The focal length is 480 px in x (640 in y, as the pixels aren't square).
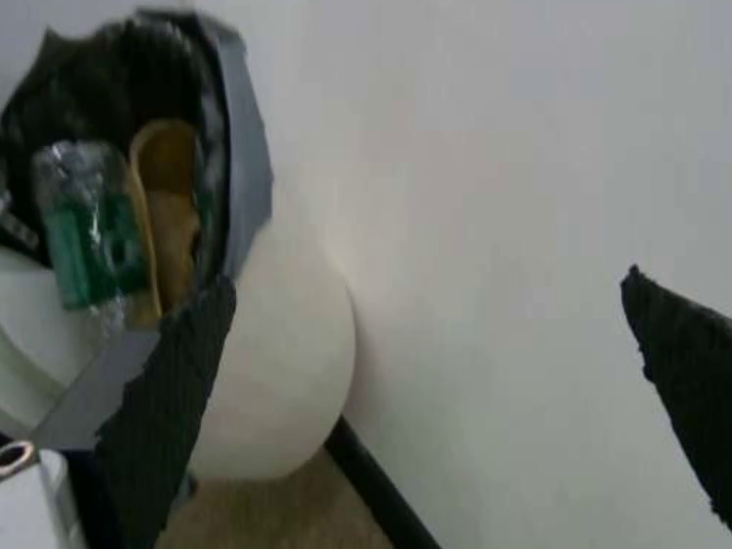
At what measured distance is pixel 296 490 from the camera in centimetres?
58.2

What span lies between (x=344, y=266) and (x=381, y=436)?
15.0 centimetres

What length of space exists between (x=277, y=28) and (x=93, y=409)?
480 millimetres

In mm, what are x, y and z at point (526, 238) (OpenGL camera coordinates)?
(109, 18, -320)

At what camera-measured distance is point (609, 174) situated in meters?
0.265

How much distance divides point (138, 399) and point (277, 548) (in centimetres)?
50.4

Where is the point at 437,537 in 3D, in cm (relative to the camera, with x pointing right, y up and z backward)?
(7.5, -20.6, -49.0)

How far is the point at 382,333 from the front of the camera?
48.5 cm

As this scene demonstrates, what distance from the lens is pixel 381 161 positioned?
42.7 cm

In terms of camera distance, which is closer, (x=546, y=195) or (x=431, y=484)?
(x=546, y=195)

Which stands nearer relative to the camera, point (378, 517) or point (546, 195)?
point (546, 195)

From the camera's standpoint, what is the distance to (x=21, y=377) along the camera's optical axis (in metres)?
0.344

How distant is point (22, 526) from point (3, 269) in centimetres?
34.0

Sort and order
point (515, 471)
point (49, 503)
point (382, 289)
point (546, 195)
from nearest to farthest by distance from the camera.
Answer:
1. point (49, 503)
2. point (546, 195)
3. point (515, 471)
4. point (382, 289)

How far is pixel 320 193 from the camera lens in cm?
52.2

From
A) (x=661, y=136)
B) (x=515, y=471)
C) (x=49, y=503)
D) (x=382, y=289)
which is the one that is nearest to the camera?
(x=49, y=503)

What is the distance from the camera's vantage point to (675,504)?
0.896 ft

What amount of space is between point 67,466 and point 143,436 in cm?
1.5

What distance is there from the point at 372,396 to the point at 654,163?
0.350 meters

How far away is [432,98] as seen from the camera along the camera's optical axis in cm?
36.2

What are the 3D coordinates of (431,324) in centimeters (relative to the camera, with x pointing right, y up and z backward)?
(5.8, -3.4, -42.0)

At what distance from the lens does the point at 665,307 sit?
0.103m
